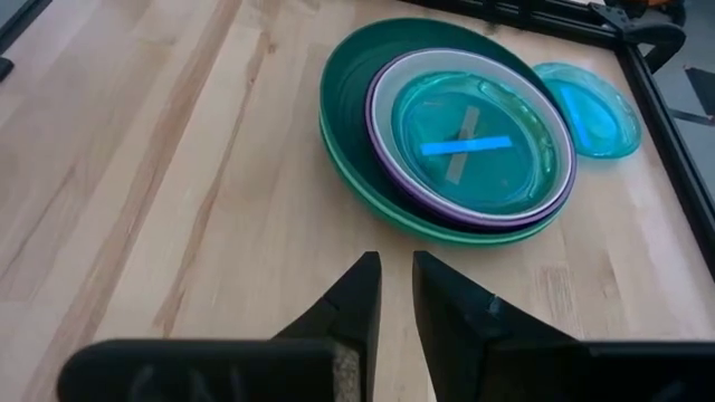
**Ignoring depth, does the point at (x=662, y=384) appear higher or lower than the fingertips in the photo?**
lower

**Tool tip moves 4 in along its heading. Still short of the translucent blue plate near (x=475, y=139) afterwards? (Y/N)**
Y

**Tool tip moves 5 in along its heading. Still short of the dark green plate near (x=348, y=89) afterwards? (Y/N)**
Y

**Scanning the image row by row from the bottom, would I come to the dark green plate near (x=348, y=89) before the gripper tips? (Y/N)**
N

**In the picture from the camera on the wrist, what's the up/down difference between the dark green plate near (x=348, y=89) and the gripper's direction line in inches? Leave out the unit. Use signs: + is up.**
+1.5

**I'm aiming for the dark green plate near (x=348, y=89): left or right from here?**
left

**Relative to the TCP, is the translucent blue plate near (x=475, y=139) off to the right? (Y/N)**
Y

